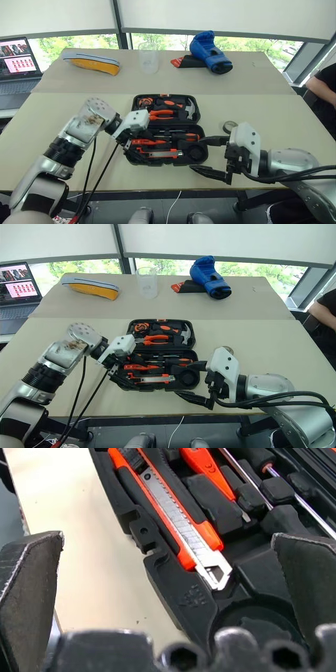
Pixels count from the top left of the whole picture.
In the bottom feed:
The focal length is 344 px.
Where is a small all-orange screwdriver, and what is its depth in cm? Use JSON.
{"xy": [191, 450], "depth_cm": 26.0}
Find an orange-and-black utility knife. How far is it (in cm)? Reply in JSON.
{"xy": [171, 503], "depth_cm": 23.0}
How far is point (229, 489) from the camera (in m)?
0.24
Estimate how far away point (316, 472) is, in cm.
23.7
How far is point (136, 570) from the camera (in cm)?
22.3
